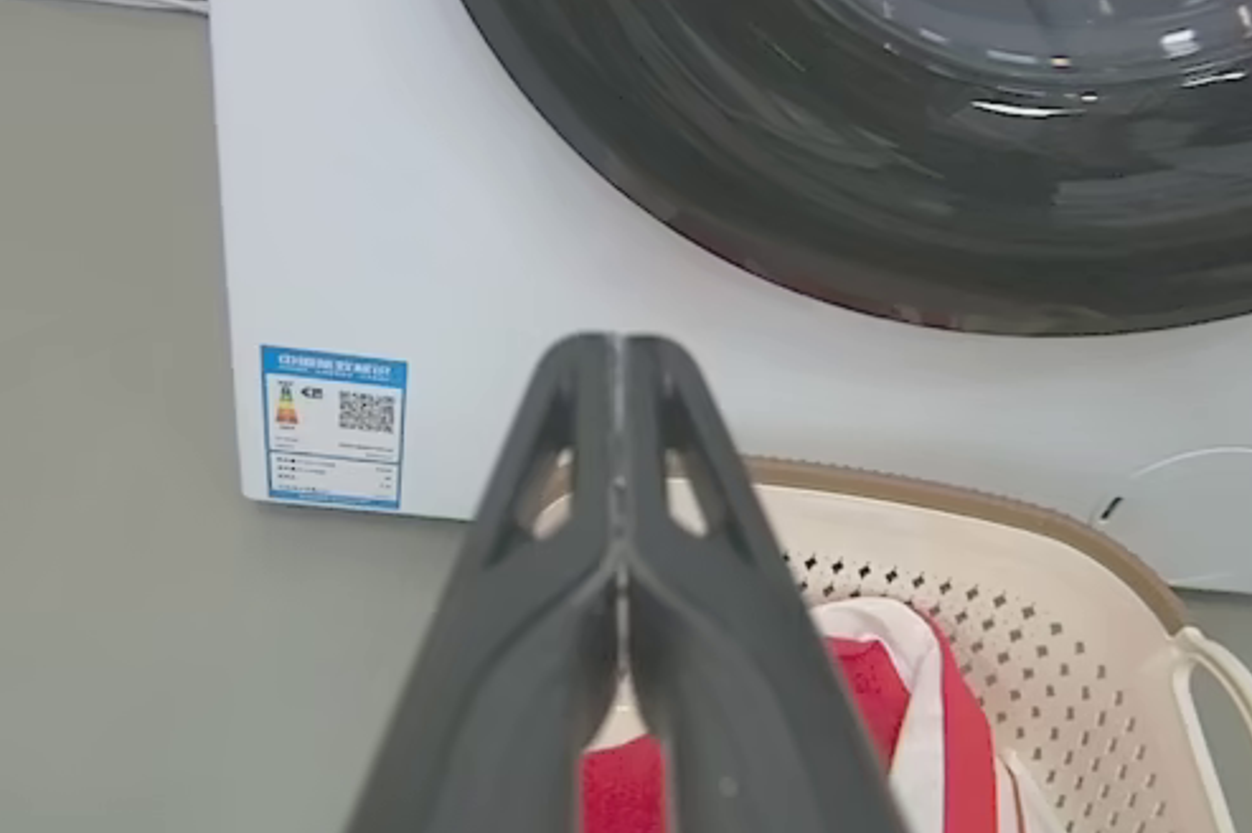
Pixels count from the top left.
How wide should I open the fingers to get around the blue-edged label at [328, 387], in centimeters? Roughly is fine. roughly 7 centimeters
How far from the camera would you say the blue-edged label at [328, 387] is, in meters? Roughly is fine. roughly 0.58 meters
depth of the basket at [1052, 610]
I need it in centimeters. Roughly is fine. roughly 55 centimeters
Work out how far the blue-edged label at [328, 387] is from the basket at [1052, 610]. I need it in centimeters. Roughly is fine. roughly 35 centimeters
